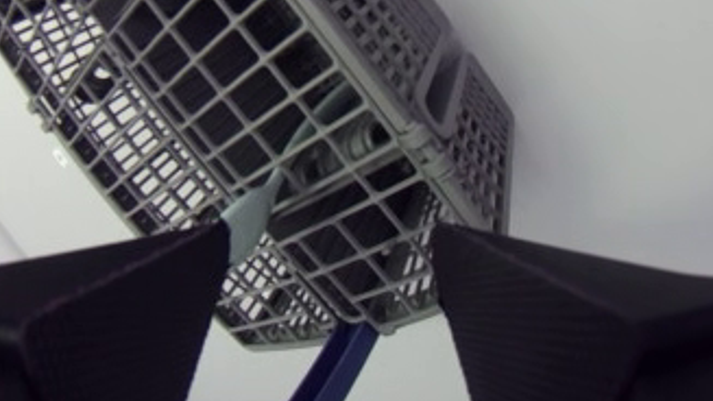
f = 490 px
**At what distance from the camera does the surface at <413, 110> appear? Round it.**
0.15 m

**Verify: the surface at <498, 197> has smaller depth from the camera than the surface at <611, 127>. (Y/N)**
Y

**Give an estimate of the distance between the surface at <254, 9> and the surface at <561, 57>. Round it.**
0.16 m

